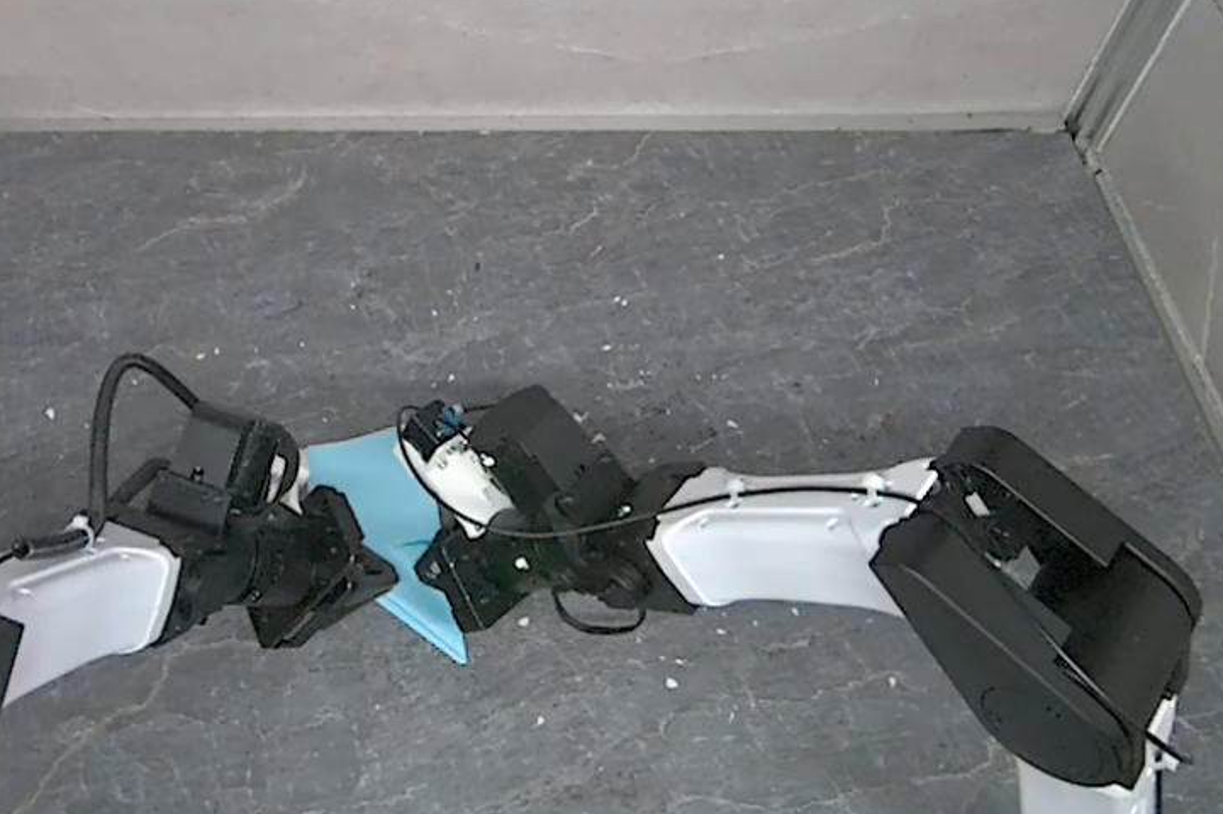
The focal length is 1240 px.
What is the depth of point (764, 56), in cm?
120.9
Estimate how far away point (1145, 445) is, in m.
1.012
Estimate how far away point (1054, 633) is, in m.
0.502
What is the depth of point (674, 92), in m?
1.252
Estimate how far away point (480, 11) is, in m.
1.172
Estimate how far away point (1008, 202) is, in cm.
118.3
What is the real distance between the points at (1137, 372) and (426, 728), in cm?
67.4
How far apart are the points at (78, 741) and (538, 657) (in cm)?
32.6
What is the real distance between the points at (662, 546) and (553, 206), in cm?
53.5
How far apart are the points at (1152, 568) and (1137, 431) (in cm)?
56.7
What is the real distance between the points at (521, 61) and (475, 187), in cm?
13.4
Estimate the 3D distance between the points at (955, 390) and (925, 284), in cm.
11.4
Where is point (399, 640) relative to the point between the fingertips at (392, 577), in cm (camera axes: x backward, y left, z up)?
0.6, -0.5, -4.4
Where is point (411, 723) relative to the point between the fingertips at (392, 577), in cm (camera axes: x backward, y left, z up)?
4.4, -1.5, -8.9
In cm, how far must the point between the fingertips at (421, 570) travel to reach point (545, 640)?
10.4
